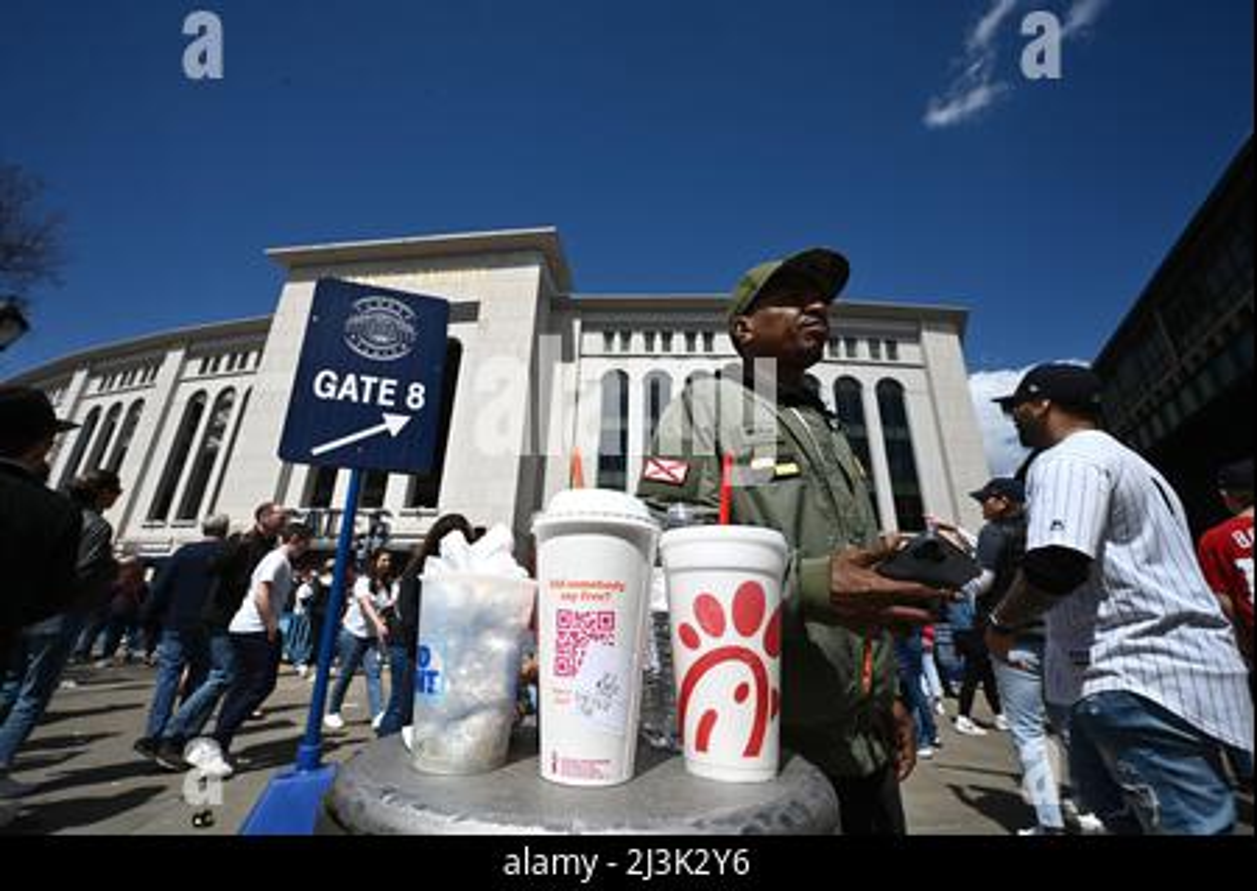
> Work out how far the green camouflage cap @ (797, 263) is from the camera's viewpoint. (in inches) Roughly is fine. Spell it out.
Forty-seven inches
